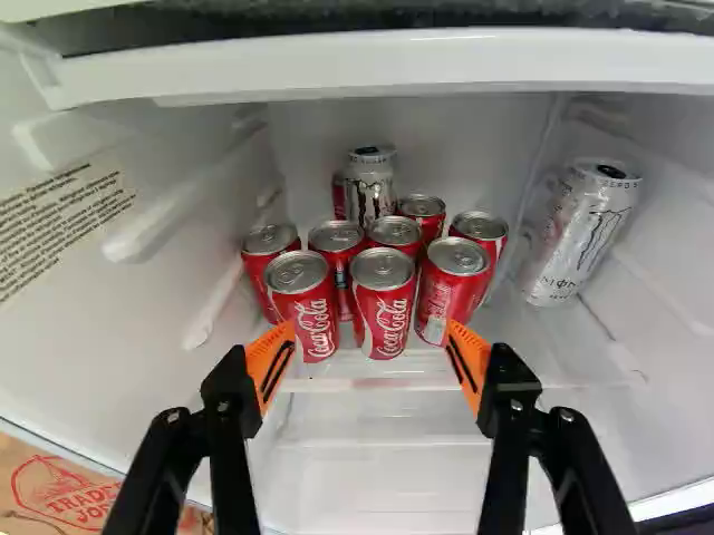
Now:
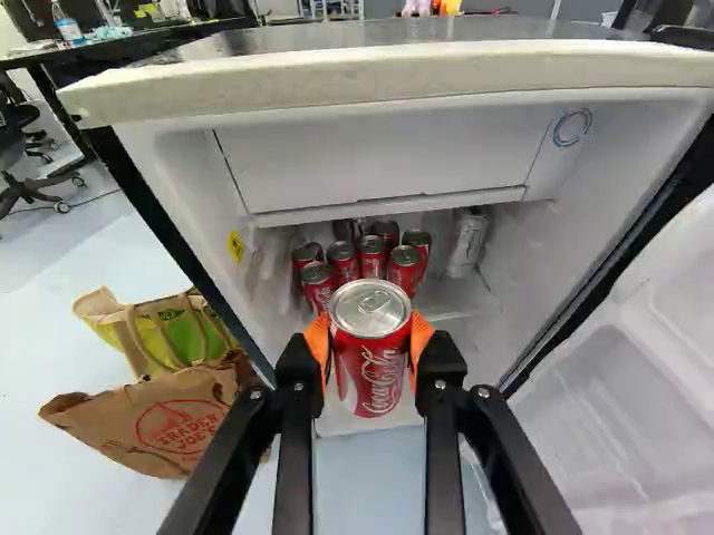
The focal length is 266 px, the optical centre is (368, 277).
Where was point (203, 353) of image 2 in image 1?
hidden
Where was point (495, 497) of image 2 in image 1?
on the gripper
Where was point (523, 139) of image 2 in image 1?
out of view
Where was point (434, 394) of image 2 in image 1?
on the gripper
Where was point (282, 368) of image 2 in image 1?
moved
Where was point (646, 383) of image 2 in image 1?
out of view
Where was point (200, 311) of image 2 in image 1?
hidden
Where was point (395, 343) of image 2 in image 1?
moved
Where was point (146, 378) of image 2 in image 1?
hidden
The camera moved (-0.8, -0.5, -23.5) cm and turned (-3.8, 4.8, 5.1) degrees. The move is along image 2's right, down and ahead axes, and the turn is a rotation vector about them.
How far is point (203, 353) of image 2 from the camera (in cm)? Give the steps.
Same point in image 1: hidden, so can't triangulate
Estimated depth ≈ 80.4 cm
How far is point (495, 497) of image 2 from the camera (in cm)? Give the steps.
Same point in image 1: it moves with the camera, so can't triangulate
Estimated depth ≈ 10.1 cm
